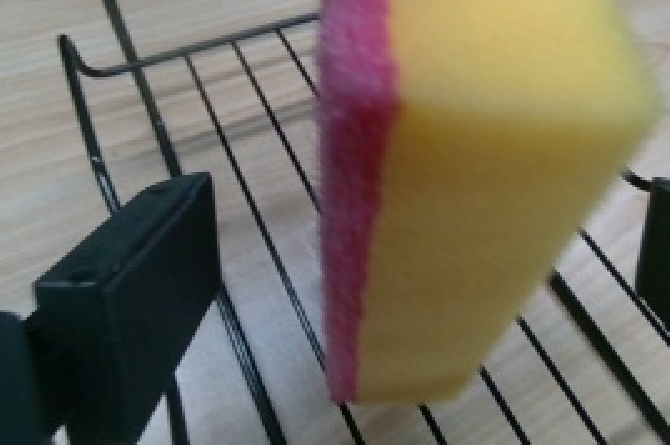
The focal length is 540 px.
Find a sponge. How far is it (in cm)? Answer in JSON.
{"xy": [491, 106], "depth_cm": 4.4}
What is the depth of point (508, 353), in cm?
17.7
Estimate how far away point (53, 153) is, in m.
0.207
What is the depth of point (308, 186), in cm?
20.6
